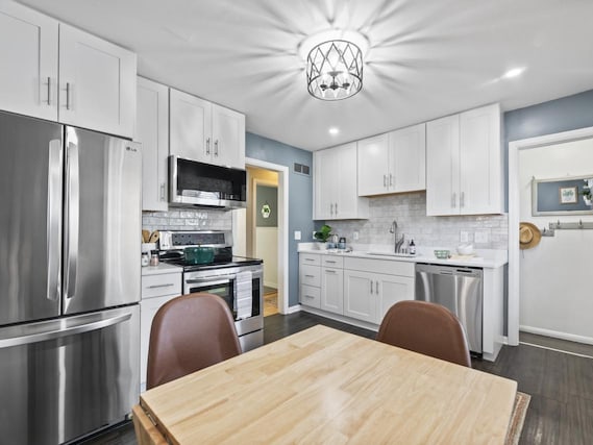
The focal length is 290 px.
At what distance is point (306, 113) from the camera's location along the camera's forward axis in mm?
3160

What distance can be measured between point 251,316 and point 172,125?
1977 mm

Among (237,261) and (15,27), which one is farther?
(237,261)

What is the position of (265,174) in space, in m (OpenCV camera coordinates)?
(-0.63, -0.98, 5.86)

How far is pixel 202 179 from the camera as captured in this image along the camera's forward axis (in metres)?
2.82

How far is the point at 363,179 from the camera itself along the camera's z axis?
399 centimetres

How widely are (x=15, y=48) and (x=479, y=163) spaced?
12.3 ft

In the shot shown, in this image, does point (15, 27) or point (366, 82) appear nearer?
point (15, 27)

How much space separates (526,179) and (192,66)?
3.97 meters

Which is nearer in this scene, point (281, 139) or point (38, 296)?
point (38, 296)

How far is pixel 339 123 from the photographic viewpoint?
3.46 metres

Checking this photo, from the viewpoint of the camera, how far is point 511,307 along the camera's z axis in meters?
2.94

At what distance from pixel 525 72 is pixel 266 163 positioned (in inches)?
114

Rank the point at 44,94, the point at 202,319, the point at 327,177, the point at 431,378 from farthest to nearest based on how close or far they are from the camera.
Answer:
the point at 327,177, the point at 44,94, the point at 202,319, the point at 431,378

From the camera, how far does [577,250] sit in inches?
122

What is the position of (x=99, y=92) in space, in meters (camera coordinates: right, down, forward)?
(-1.30, -0.86, 1.95)

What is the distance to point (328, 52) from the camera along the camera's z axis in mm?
1861

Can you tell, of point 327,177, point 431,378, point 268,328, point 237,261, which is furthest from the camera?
point 327,177

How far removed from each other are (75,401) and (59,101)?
1768 mm

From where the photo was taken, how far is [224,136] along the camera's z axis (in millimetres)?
3069

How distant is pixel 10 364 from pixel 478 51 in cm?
342

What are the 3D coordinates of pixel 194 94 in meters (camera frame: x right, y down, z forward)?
(-0.98, -1.24, 2.81)

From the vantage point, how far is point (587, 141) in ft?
10.2
